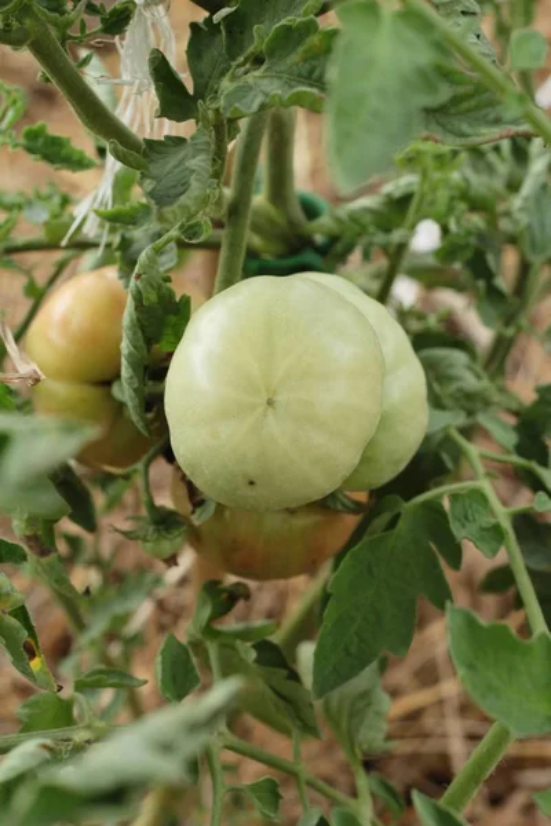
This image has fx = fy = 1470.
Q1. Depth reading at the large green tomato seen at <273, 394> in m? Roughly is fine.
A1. 0.49

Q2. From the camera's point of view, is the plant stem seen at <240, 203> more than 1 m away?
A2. no

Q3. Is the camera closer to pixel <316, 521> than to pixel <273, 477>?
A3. no

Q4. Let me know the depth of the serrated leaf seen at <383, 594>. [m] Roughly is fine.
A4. 0.57

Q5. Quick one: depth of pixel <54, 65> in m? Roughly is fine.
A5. 0.52

